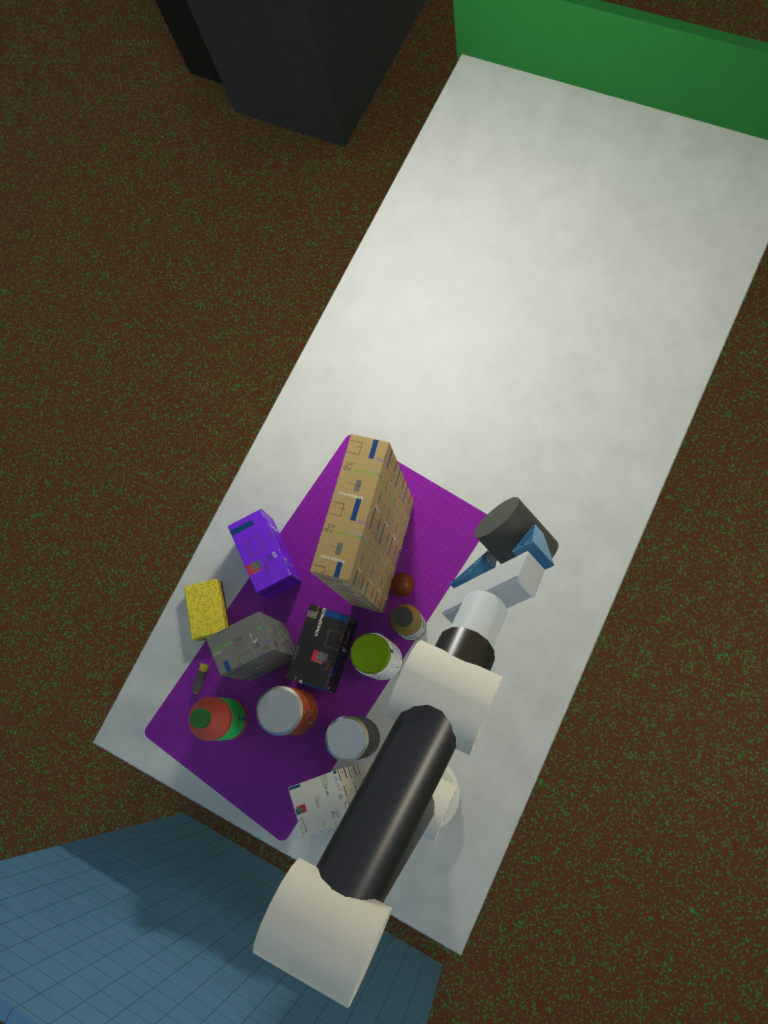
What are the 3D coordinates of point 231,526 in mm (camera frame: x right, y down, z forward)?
(-259, 25, 1361)

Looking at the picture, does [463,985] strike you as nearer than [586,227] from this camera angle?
No

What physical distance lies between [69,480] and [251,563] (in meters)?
1.17

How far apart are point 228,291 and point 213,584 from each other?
1.25 m

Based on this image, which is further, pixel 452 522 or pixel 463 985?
pixel 463 985

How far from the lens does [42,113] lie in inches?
103.96

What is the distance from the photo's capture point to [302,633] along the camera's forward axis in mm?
1292

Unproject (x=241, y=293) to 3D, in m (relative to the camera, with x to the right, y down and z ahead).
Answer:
(-0.418, -0.640, 2.354)

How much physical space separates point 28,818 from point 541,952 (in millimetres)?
1300

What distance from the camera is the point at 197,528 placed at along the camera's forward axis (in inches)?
85.97

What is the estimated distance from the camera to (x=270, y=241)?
238.5cm

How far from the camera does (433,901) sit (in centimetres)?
123.3

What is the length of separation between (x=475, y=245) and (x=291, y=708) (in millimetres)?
908

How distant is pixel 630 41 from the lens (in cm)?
142.1

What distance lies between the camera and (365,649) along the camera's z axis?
1215 millimetres

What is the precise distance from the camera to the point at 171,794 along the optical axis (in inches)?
79.12

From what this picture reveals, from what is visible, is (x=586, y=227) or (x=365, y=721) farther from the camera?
(x=586, y=227)

